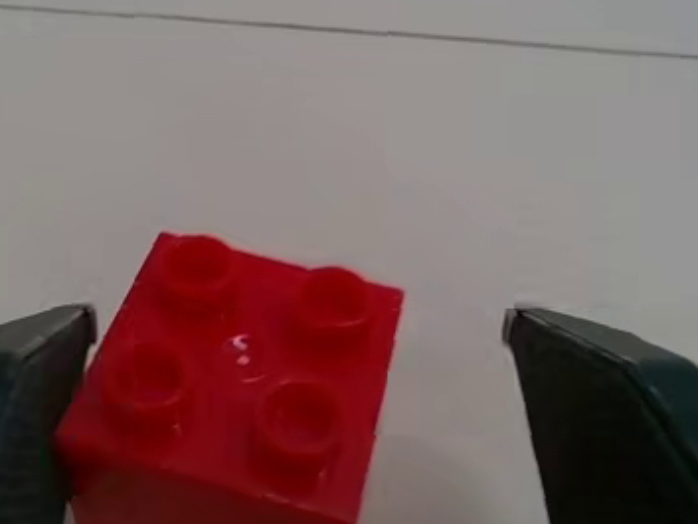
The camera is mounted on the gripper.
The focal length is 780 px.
Would you say the spot at [99, 447] lies more than 3 cm from where the camera is?
A: Yes
B: No
A: Yes
Now find how far the red cube at [232, 434] is from the spot at [548, 335].
A: 14 cm
B: 4 cm
C: 7 cm
D: 2 cm
B: 4 cm
Can you tell how far the red cube at [232, 434] is from the camera?
A: 13 cm
B: 8 cm
B: 8 cm
What's the depth to the spot at [194, 295]?
A: 9 cm
B: 15 cm
A: 9 cm
Can you tell how far the spot at [182, 317] is from the camera?
A: 4 cm
B: 9 cm
B: 9 cm
